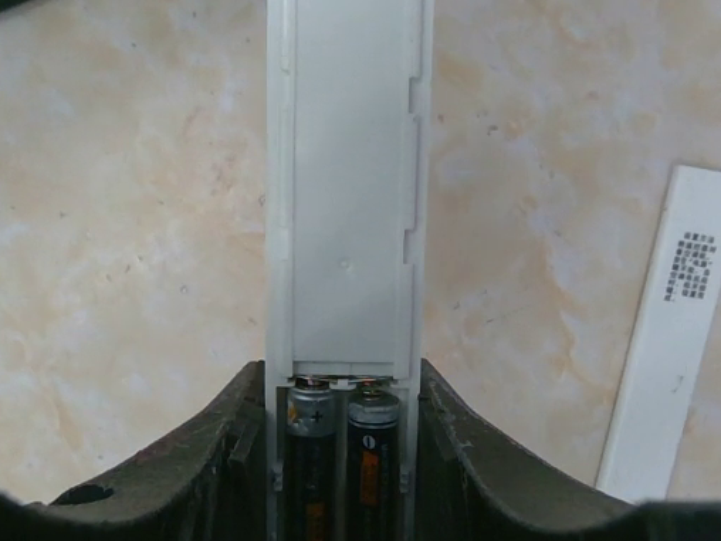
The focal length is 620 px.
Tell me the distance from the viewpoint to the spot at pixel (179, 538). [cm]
6.2 centimeters
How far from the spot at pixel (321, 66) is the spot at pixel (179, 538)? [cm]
7.8 centimeters
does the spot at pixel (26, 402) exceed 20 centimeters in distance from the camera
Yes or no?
Yes
